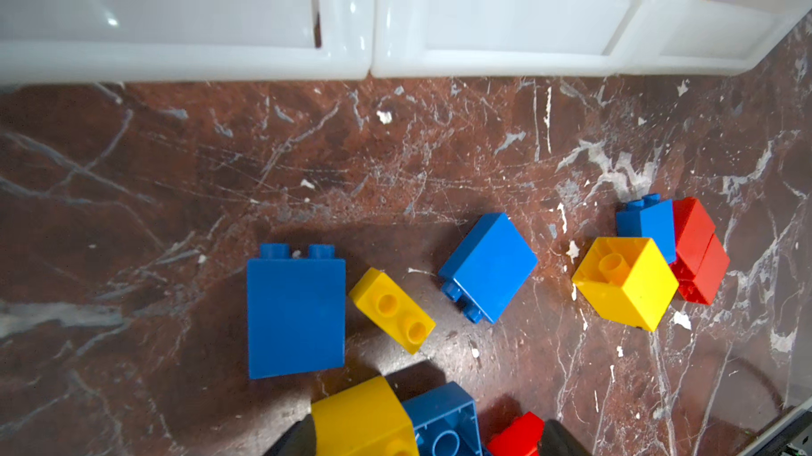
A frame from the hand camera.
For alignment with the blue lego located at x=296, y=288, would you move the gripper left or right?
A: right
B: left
B
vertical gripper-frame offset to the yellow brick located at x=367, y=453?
Down: 0.4 cm.
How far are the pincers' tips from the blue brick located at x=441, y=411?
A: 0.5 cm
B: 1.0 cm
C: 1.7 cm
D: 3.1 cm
D
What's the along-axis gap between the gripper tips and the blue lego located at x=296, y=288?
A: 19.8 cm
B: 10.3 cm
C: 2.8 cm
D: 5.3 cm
C
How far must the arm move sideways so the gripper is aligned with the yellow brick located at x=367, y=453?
Left: 1.9 cm.
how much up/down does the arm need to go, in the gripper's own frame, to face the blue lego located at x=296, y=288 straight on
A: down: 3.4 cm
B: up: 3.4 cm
B
